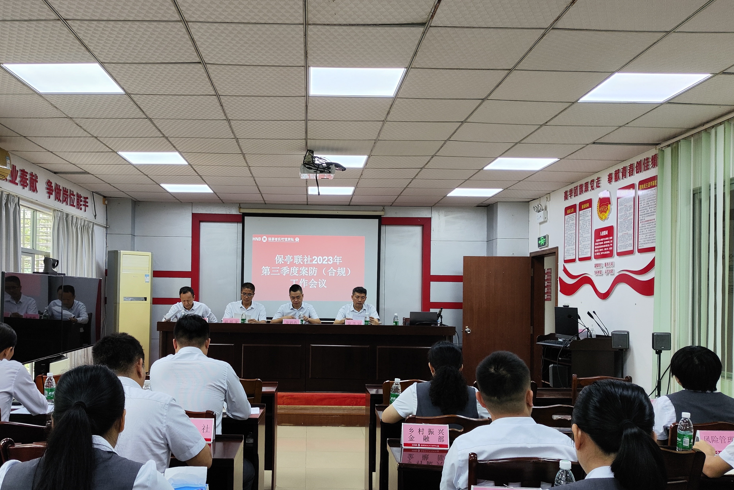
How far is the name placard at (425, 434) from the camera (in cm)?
284.7
